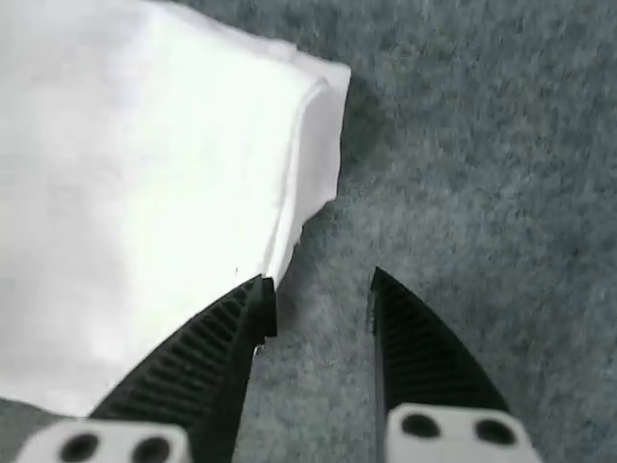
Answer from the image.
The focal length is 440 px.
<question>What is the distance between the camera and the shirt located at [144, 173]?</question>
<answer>0.168 metres</answer>
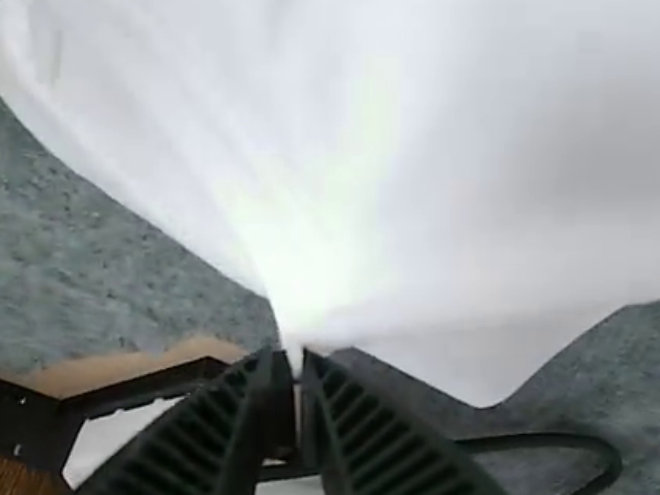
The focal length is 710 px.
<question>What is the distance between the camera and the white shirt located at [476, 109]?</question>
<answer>0.119 metres</answer>
